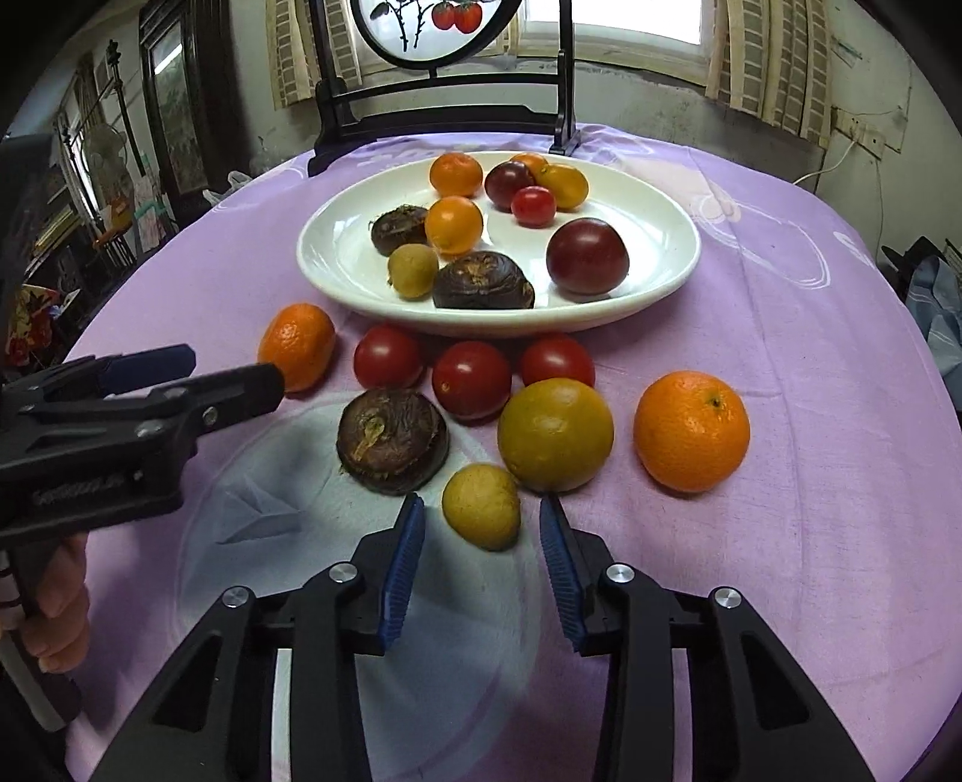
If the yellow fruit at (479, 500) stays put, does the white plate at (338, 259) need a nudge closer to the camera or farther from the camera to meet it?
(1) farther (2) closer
2
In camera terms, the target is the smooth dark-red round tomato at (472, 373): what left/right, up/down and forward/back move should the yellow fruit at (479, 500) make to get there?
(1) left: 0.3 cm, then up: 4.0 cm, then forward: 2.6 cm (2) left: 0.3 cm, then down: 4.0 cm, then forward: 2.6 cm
1
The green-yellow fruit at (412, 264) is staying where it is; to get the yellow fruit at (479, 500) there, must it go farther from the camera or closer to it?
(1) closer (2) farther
2
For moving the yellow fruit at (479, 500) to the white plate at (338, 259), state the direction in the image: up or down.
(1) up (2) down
1
